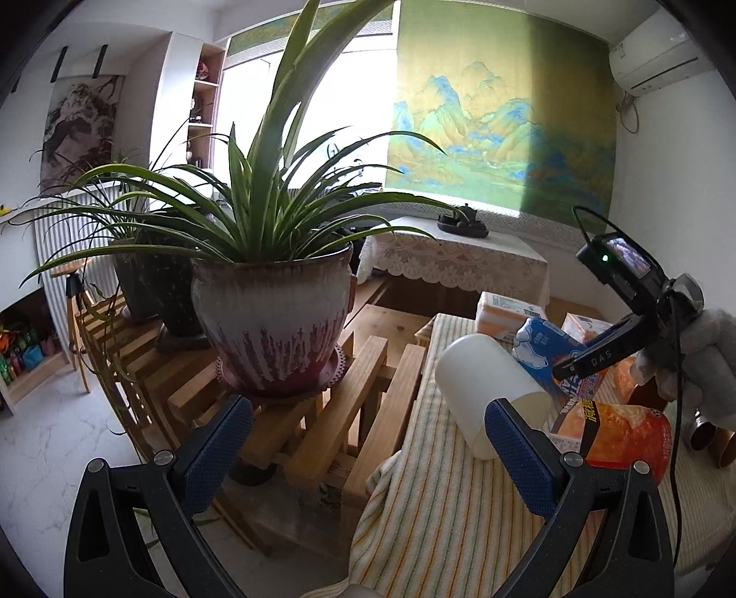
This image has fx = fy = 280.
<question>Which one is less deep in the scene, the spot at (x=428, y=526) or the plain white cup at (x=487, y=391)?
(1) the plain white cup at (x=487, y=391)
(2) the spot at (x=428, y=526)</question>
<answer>(2)</answer>
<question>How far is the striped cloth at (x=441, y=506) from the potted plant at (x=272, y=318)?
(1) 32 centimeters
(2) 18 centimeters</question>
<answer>(2)</answer>
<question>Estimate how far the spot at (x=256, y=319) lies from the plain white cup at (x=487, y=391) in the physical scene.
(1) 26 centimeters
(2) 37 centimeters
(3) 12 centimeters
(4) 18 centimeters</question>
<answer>(4)</answer>
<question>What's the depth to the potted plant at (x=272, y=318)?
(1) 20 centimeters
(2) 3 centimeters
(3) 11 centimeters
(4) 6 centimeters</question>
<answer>(1)</answer>
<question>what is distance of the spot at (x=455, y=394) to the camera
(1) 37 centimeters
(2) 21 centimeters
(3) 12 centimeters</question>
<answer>(2)</answer>
